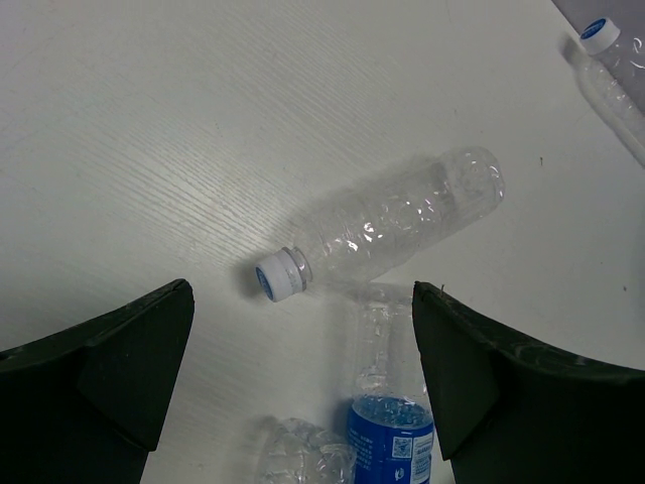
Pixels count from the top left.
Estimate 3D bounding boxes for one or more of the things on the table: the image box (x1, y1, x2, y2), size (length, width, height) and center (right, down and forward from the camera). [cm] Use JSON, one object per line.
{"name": "clear plastic bottle", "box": [256, 147, 504, 301], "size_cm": [22.9, 6.2, 5.9], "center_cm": [5.3, -1.5, 30.7]}

